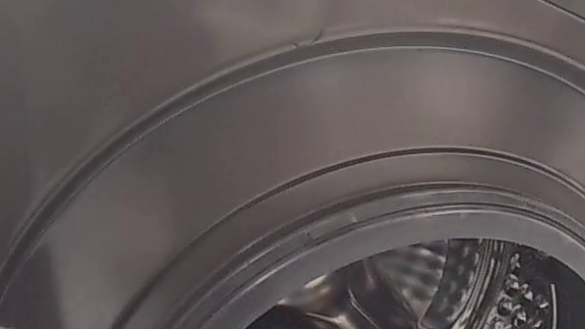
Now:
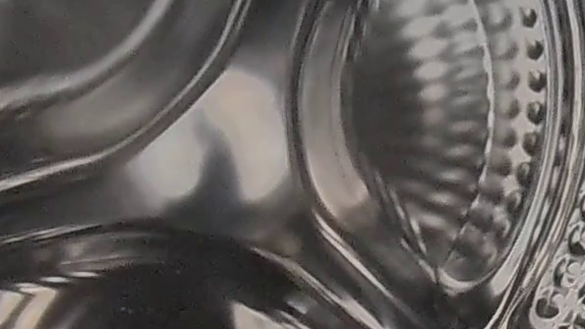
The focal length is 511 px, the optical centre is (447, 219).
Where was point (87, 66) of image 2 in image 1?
hidden
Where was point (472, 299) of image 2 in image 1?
out of view
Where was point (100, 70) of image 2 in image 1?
hidden
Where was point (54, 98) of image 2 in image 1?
hidden
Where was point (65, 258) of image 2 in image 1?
hidden
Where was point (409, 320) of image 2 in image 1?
out of view
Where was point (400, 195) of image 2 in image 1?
[397, 285]
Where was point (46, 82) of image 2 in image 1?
hidden
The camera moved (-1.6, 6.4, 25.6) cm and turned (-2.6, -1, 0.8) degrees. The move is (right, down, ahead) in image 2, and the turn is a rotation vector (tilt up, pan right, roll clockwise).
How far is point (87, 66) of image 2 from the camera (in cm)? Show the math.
Same point in image 1: hidden, so can't triangulate
Depth by eye ≈ 21.1 cm
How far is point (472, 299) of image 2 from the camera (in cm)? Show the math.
Same point in image 1: out of view, so can't triangulate
Depth by eye ≈ 39.7 cm
